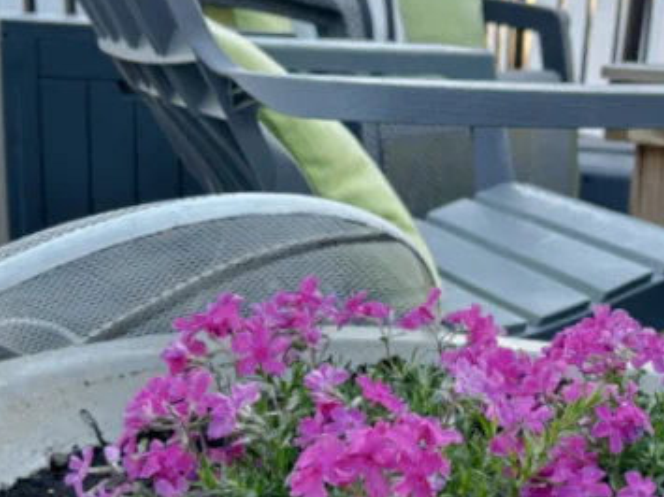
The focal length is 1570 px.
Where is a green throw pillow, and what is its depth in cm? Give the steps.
Pixel: (326, 150)
Edges: (210, 25), (436, 283)
Span in pixels = sqrt((436 - 210)^2 + (283 - 25)^2) = 343 px
True span: about 38.1 cm
Depth = focal length * true span / span in pixels = 1570 * 38.1 / 343 = 174.4 cm
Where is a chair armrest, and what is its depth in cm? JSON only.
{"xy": [520, 103], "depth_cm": 153.8}
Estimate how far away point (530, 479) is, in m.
1.072
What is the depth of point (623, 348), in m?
1.149
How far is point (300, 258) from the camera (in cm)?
137.3
